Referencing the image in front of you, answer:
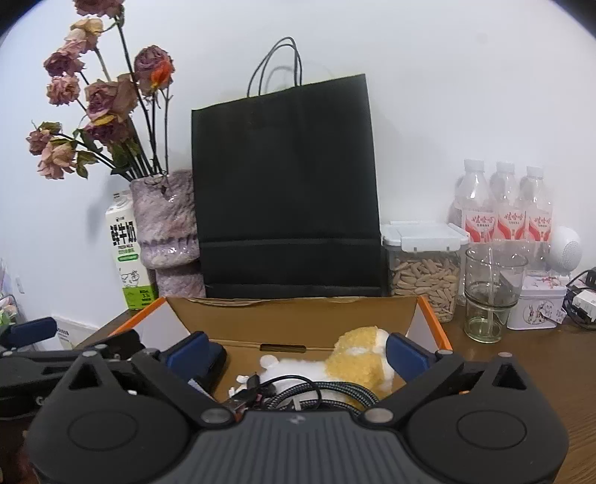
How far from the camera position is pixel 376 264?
327 millimetres

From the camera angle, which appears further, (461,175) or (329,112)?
(461,175)

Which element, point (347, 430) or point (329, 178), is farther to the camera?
point (329, 178)

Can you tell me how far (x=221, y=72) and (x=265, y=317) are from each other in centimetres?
42.4

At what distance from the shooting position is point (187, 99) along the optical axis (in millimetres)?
417

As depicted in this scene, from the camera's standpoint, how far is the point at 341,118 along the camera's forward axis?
282 millimetres

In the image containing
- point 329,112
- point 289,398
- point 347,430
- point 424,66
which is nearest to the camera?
point 347,430

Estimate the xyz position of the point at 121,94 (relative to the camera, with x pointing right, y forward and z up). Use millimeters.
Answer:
(-231, 252, 228)

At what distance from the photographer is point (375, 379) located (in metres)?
0.196

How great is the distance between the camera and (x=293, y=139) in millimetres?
312

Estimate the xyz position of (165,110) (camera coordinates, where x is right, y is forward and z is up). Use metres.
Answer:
(-0.253, 0.420, 0.301)

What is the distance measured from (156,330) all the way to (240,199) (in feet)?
0.660

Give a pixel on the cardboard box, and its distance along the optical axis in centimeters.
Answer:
[298, 317], 31.4 centimeters

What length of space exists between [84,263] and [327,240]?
0.731m

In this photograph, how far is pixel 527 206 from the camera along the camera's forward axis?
0.318 metres

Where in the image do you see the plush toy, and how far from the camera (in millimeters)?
[354,363], 210 millimeters

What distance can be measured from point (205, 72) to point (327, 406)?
54.0 centimetres

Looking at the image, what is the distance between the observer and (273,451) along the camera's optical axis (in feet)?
0.147

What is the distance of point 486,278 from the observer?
299 mm
